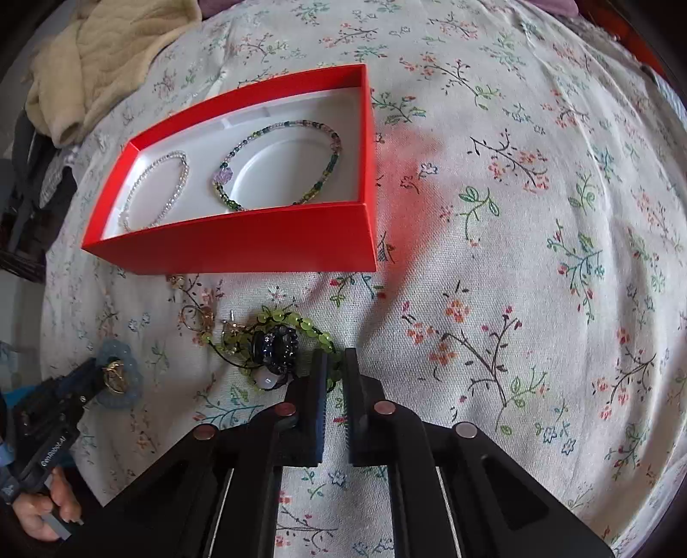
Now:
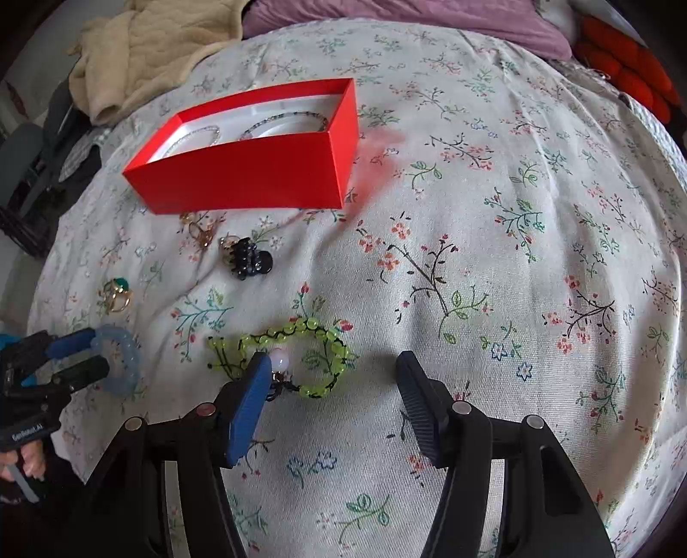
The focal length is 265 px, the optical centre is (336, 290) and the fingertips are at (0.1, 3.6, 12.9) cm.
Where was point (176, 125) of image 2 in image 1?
[133, 157]
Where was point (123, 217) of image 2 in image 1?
[104, 279]
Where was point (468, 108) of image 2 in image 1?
[503, 89]
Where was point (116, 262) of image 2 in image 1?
[114, 337]
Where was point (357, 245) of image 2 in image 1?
[404, 336]
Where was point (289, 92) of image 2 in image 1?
[273, 92]
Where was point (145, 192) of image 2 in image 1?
[115, 260]
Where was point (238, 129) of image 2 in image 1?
[212, 155]
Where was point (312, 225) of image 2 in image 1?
[344, 308]
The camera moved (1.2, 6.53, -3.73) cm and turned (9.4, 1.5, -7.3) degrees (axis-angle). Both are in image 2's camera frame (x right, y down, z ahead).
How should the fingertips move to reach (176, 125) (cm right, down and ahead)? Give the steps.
In image 1: (133, 157)
Lens distortion: too large to triangulate
Estimated depth: about 18.8 cm
Right of the camera: about -15.8 cm
Down from the camera: about -16.3 cm
From the fingertips = (right, down, depth) - fingertips = (-15.8, -16.3, 18.8) - (0.1, 3.6, 12.9) = (-15.9, -19.9, 5.9) cm
If I closed now, would that point be between the fingertips? no
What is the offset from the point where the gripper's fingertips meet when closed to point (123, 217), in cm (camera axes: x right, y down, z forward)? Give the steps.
In image 1: (104, 279)
Lens distortion: too large to triangulate
Estimated depth: about 20.3 cm
Right of the camera: about -22.3 cm
Down from the camera: about -7.7 cm
From the fingertips = (right, down, depth) - fingertips = (-22.3, -7.7, 20.3) - (0.1, 3.6, 12.9) = (-22.4, -11.3, 7.4) cm
If I closed now, would that point be between the fingertips? no
